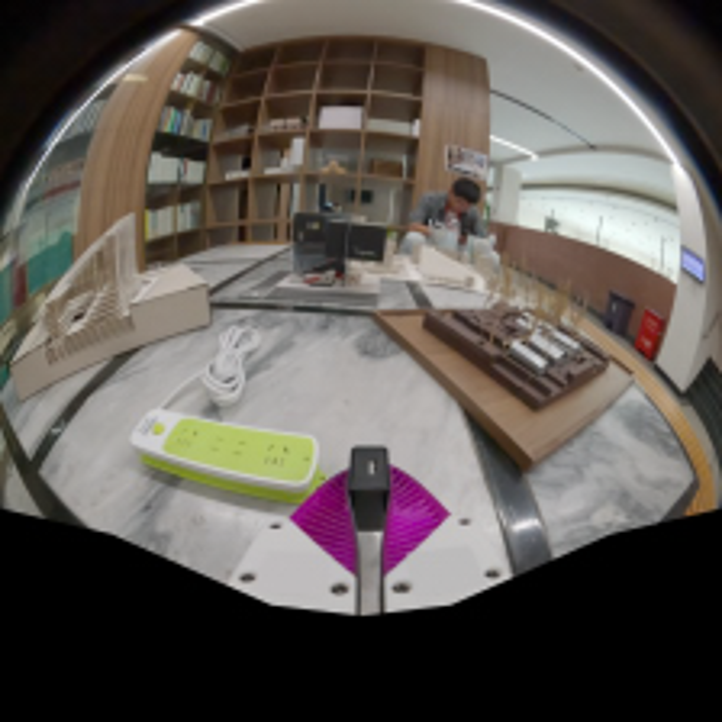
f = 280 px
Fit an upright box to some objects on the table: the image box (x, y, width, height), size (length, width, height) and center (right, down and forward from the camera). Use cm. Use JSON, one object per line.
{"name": "green power strip", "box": [132, 409, 194, 94], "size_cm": [19.8, 5.8, 3.1], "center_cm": [-13.3, 9.1, 22.7]}

